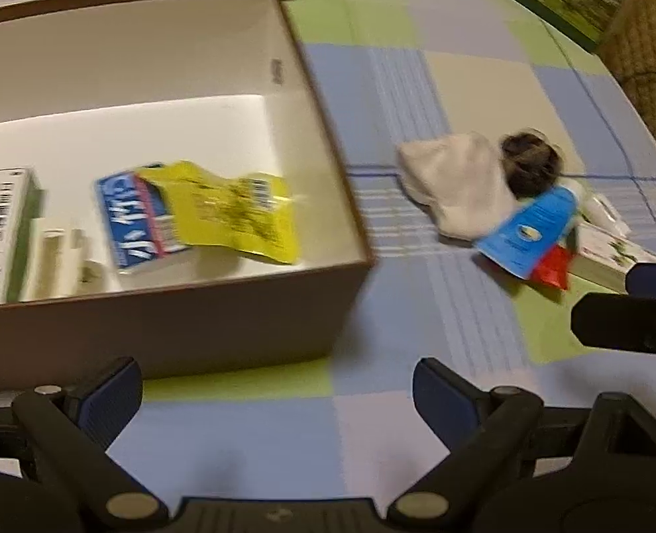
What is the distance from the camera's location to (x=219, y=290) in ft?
0.641

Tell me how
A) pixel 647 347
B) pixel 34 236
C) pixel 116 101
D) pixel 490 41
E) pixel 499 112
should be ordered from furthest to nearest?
pixel 490 41, pixel 499 112, pixel 116 101, pixel 34 236, pixel 647 347

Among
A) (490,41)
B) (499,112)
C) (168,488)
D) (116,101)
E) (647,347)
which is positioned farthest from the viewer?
(490,41)

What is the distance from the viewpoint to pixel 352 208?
0.227 m

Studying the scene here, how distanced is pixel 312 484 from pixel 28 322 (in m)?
0.177

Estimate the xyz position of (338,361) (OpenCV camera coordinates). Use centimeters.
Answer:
(0.7, 6.0, 30.8)

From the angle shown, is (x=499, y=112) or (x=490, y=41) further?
(x=490, y=41)

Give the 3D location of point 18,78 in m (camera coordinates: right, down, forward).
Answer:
(-0.246, -0.151, 0.320)

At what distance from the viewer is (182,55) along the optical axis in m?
0.356

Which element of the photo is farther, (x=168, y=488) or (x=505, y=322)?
(x=505, y=322)

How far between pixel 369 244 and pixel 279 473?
145 mm

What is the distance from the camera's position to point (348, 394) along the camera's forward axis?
29.8 centimetres

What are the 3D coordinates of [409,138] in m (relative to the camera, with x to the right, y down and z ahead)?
(0.073, -0.111, 0.421)

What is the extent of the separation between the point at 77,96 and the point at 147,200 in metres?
0.144

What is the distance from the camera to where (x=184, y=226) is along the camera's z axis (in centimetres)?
27.7

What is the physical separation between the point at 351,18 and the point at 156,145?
0.283m

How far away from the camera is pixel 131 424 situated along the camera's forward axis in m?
0.263

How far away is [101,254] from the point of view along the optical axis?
31.2 centimetres

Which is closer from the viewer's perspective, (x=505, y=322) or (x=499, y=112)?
(x=505, y=322)

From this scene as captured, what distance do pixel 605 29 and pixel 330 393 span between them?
23.62 inches

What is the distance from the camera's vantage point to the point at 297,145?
0.319 m

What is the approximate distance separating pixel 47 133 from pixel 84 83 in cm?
5.4

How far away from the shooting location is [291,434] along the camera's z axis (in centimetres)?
27.9
